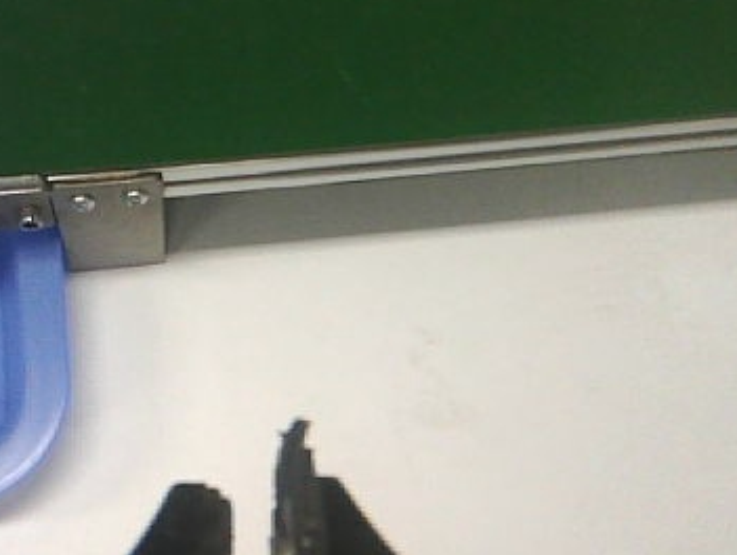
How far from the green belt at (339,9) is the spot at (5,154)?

~4.5in

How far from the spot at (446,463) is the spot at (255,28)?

~6.2in

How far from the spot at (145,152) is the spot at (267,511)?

~4.8in

